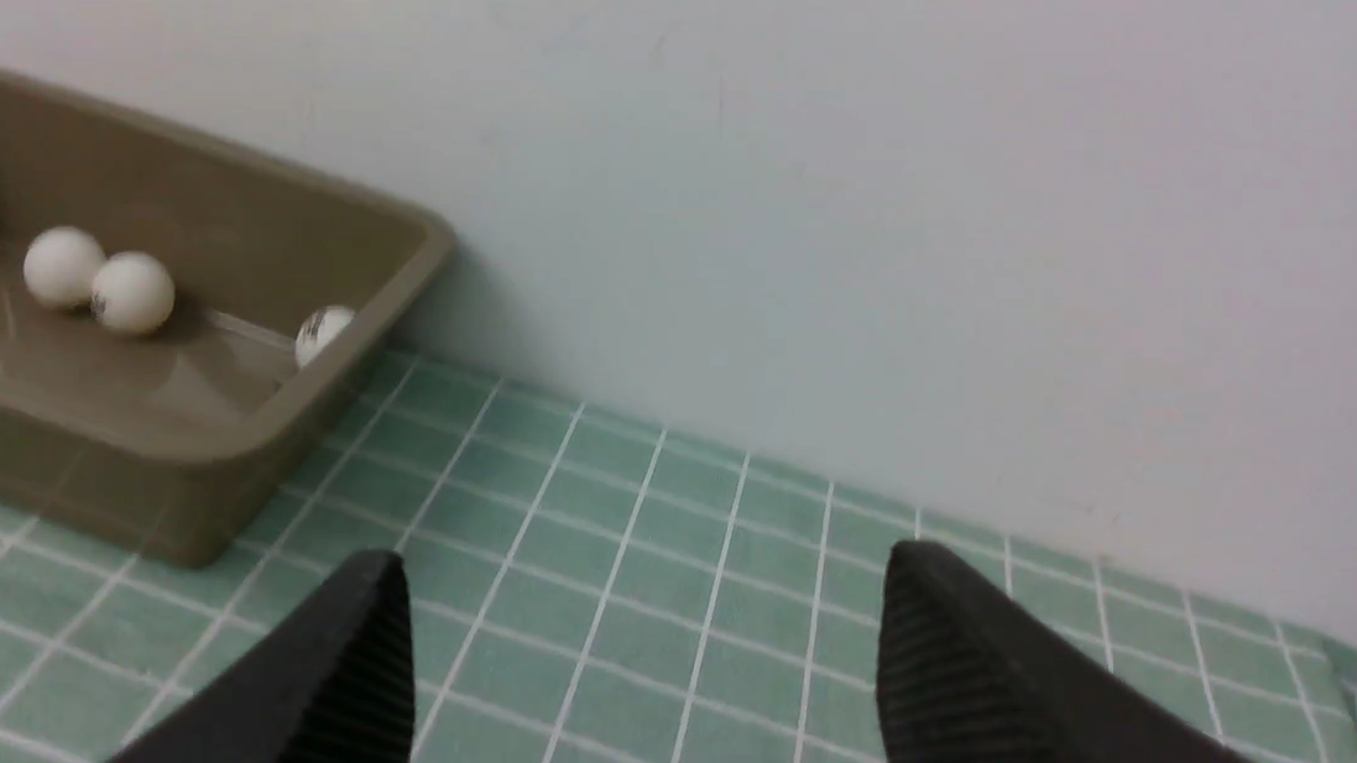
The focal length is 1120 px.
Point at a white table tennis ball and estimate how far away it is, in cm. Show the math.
Position in the image: (63, 260)
Opposite edges: (46, 307), (76, 228)
Apparent size = √((76 - 46)² + (307 - 228)²) = 85 px
Actual size ≈ 4.4 cm
Depth = focal length × actual size / apparent size = 1120 × 4.4 / 85 = 58.0 cm
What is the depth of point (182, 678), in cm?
43.2
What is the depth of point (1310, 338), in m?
0.520
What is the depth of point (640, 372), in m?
0.619
